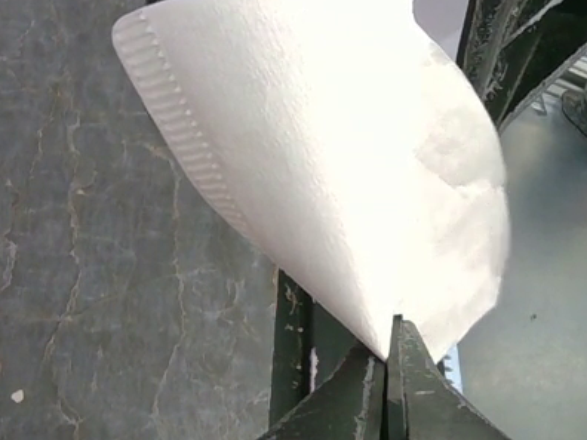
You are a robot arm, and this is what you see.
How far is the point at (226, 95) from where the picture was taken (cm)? 10.2 centimetres
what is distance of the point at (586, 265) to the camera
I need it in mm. 637 millimetres
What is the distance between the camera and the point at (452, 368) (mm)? 503 millimetres
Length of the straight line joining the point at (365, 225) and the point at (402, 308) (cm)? 2.1 centimetres
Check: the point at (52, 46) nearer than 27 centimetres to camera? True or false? false
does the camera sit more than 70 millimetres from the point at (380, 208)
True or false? true
